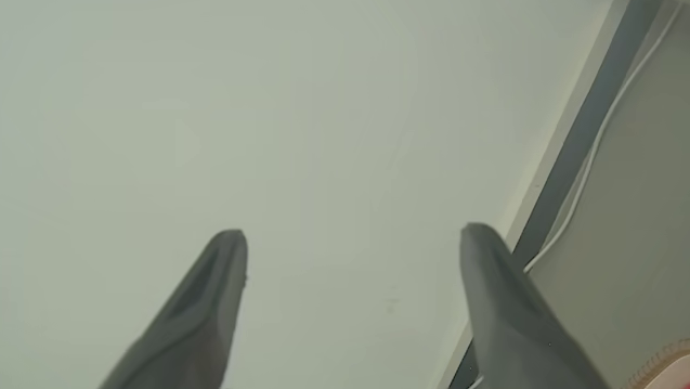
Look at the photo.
Q: Tell me how far into the scene the surface at (363, 160) sits, measured from the camera. Use a full sentence.
A: Seen from the camera, the surface at (363, 160) lies at a depth of 721mm.
Q: What's the depth to the surface at (626, 339)? Use a full sentence.
A: As far as I can tell, the surface at (626, 339) is 653mm from the camera.
Q: between the surface at (434, 95) and the surface at (254, 308) which is further from camera
Use a full sentence.
A: Between the surface at (434, 95) and the surface at (254, 308), the greater distance from the camera belongs to the surface at (254, 308).
Q: Tell me the distance between the camera and the surface at (28, 267). Use a full sentence.
A: Seen from the camera, the surface at (28, 267) lies at a depth of 723mm.
Q: How far is the surface at (363, 160) from the surface at (626, 339)? Use a full sentence.
A: The distance from the surface at (363, 160) to the surface at (626, 339) is 401mm.
